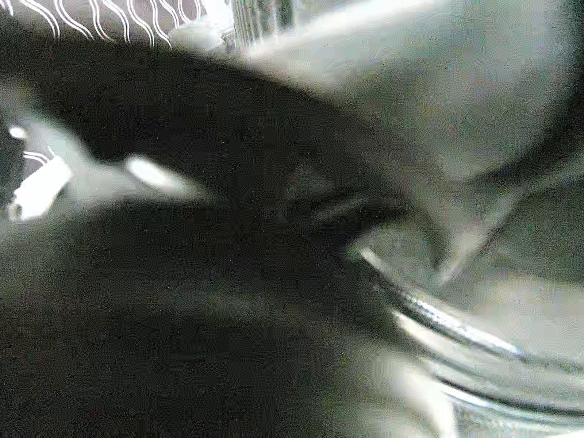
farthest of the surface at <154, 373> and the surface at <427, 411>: surface at <427, 411>
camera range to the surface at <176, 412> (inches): 1.6
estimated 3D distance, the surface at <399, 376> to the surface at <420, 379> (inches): 0.4
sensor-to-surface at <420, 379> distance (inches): 2.1
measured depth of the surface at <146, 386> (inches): 1.6
